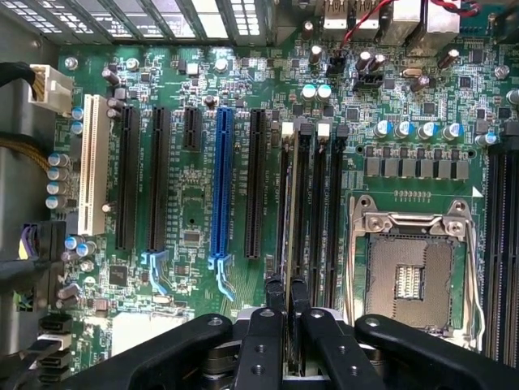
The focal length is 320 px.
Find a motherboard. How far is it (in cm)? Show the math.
Pixel: (242, 166)
Opposite edges: (49, 202), (487, 178)
Apparent size = sqrt((487 - 49)**2 + (202 - 178)**2) = 439 px
Actual size ~ 27.0 cm
Depth = focal length * actual size / apparent size = 320 * 27.0 / 439 = 19.7 cm
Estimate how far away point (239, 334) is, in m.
0.105
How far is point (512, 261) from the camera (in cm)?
18.7
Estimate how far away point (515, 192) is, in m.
0.185
